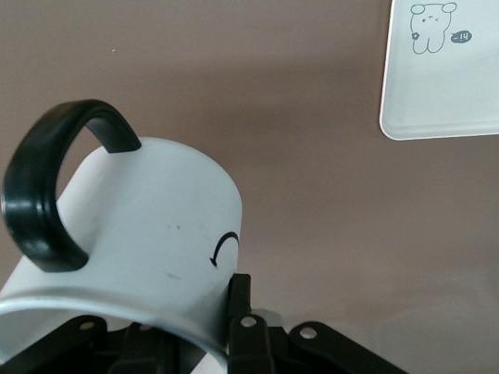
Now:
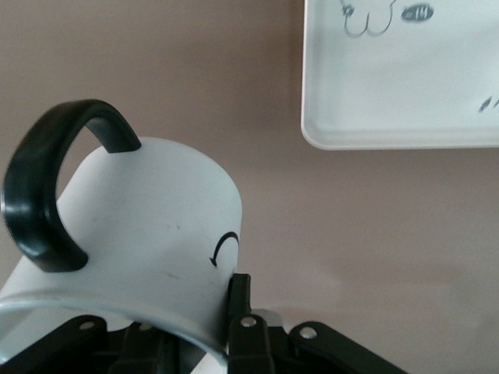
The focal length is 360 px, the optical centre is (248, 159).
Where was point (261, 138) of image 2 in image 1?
[347, 135]
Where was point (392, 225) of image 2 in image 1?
[444, 208]
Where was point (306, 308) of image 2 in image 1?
[370, 299]
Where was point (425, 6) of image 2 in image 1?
[466, 33]
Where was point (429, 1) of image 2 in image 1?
[468, 29]
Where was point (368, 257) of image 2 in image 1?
[425, 241]
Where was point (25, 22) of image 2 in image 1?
[184, 48]
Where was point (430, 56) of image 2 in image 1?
[470, 67]
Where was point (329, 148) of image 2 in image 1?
[398, 140]
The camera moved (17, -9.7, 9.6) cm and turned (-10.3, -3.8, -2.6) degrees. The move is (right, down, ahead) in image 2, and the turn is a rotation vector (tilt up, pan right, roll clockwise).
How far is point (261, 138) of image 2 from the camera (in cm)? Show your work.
In image 1: (347, 135)
Lens distortion: small
With the camera's turn undone = (347, 135) rotated by (10.3, 3.8, 2.6) degrees = (379, 73)
Disparity in x = 379 − 261 = 118 px
Pixels from centre = 379 − 248 = 131 px
Depth = (focal length × move right − pixels from centre × move ahead) ÷ disparity = (360 × 17 − 131 × 9.6) ÷ 118 = (6120 − 1257.6) ÷ 118 = 4862.4 ÷ 118 = 41.2 cm
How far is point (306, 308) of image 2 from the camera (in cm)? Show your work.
In image 1: (370, 299)
Lens distortion: small
With the camera's turn undone = (370, 299) rotated by (10.3, 3.8, 2.6) degrees = (385, 237)
Disparity in x = 385 − 306 = 79 px
Pixels from centre = 385 − 248 = 137 px
Depth = (focal length × move right − pixels from centre × move ahead) ÷ disparity = (360 × 17 − 137 × 9.6) ÷ 79 = (6120 − 1315.2) ÷ 79 = 4804.8 ÷ 79 = 60.8 cm
